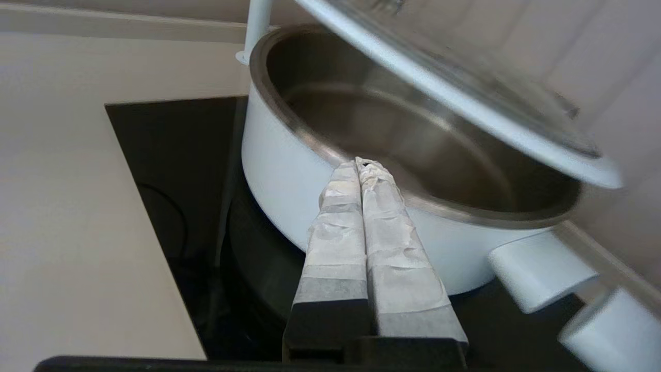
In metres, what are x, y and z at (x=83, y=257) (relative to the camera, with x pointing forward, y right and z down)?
(0.222, -0.169, 0.048)

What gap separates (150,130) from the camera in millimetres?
334

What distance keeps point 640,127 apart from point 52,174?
573 mm

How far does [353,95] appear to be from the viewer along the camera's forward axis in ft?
1.498

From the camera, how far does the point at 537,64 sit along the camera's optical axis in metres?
0.426

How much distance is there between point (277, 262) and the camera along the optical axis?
0.265 meters

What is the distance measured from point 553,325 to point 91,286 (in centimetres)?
36.9

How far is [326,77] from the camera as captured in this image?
1.430ft

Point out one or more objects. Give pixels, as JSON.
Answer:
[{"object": "lid", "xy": [465, 109]}]

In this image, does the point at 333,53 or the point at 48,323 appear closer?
the point at 48,323

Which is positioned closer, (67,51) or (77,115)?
(77,115)

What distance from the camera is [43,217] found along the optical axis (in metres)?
0.235

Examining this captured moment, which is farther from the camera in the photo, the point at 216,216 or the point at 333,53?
the point at 333,53

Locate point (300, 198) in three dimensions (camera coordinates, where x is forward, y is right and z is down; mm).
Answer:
(241, -23, 8)

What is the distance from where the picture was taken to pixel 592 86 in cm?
38.6

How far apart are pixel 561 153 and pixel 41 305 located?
326 millimetres

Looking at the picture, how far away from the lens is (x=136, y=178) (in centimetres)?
28.5

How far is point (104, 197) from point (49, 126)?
0.109 meters
